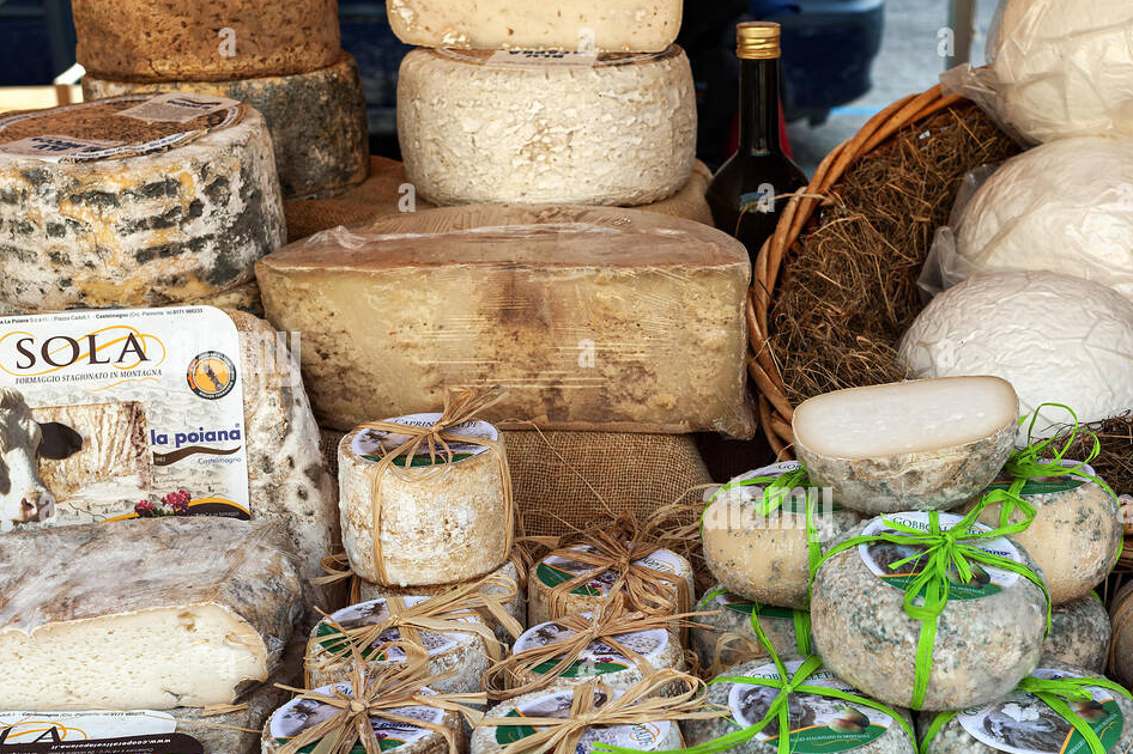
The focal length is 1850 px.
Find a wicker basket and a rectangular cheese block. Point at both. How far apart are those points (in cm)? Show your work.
Wicker basket: pixel (803, 217), depth ≈ 133.1 cm
Rectangular cheese block: pixel (520, 318), depth ≈ 120.8 cm
Offset across the image ≈ 20.7 cm
Depth offset = 133.1 - 120.8 = 12.3 cm
Distance = √(offset across the image² + depth offset²) = √(20.7² + 12.3²) = 24.1 cm
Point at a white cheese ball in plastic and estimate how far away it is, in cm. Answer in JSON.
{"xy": [1048, 345], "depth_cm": 120.0}
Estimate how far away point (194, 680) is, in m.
1.061
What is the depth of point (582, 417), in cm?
124.1
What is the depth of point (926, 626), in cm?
95.7
